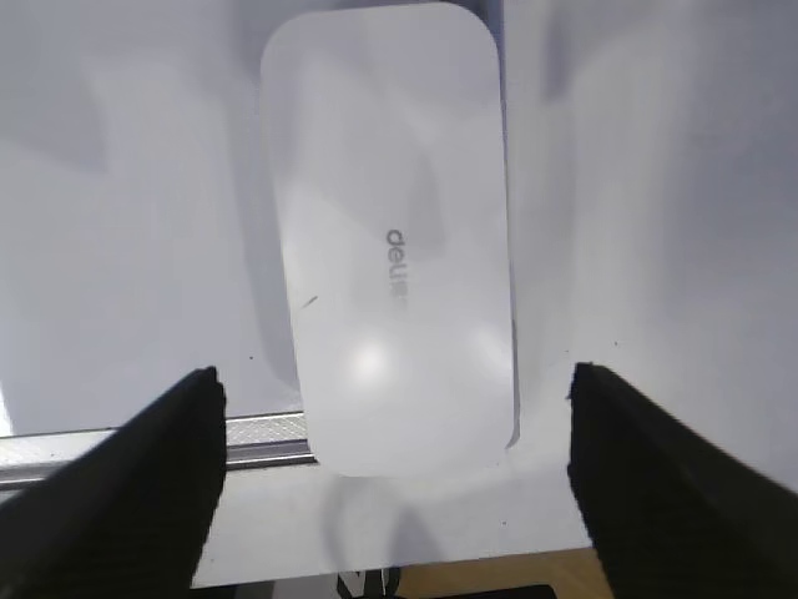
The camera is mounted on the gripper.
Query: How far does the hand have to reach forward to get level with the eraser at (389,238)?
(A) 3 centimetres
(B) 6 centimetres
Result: (B) 6 centimetres
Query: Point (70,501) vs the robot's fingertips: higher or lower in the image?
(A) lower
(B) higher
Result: (A) lower
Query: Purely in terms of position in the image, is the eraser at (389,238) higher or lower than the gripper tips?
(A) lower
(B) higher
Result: (B) higher
